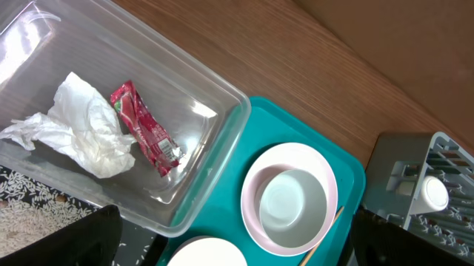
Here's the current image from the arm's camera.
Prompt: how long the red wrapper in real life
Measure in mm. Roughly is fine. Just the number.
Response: 127

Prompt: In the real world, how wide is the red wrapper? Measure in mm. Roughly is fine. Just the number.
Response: 34

